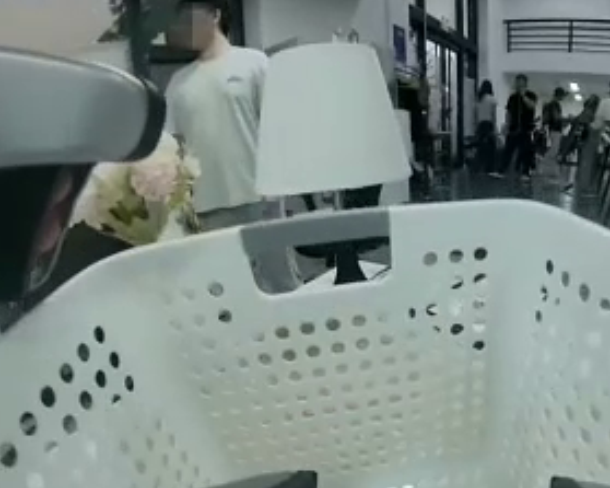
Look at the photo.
Depth to the basket @ <350, 355>, please. Give it in millimeters. -> That's 196 mm.
Report the point-to-point distance between the basket @ <350, 355> and the surface at <208, 414>. Give it in millimeters. -> About 91 mm, straight-line.
What's the as-the-crow-flies distance from the surface at <250, 300> to the surface at <412, 408>? Give it in millimeters. -> Just about 130 mm.
At what distance from the camera does the surface at <388, 27> appear? Give it in millimeters. -> It's about 3872 mm away.
I want to know how far the surface at <342, 276> is from the camera. Give it in millimeters. -> It's about 526 mm away.
